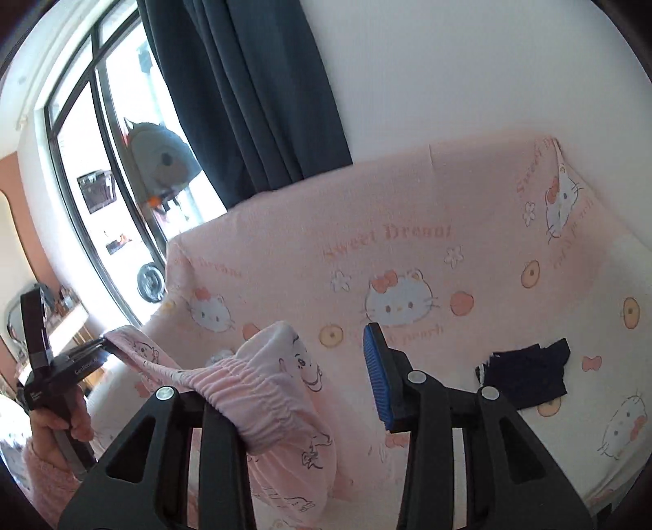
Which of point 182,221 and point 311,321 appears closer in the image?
point 311,321

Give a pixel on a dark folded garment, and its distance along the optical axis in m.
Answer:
[526, 374], 0.346 m

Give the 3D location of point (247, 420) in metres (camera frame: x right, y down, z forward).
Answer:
(-0.023, 0.045, 0.062)

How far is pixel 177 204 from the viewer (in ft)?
3.36

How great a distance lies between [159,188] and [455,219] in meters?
1.20

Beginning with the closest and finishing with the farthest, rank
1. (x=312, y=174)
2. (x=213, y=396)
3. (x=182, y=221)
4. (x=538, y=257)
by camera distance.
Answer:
(x=213, y=396), (x=538, y=257), (x=312, y=174), (x=182, y=221)

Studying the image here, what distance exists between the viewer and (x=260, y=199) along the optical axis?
69.5 centimetres

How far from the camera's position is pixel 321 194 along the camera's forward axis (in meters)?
0.63

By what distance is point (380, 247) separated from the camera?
62.9 centimetres

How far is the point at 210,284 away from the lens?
79.9 cm

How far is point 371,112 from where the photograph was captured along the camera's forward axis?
0.57 m

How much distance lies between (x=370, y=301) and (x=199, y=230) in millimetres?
592

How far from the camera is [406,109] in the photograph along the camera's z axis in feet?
1.79

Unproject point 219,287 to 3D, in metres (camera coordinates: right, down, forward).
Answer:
(-0.361, 0.064, 0.792)

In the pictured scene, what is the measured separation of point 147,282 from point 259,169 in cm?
222.4

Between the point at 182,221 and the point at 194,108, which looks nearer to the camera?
the point at 194,108

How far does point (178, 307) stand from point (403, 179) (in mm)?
781

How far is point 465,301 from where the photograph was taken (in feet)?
1.91

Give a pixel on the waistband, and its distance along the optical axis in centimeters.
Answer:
(261, 391), 7.4 centimeters
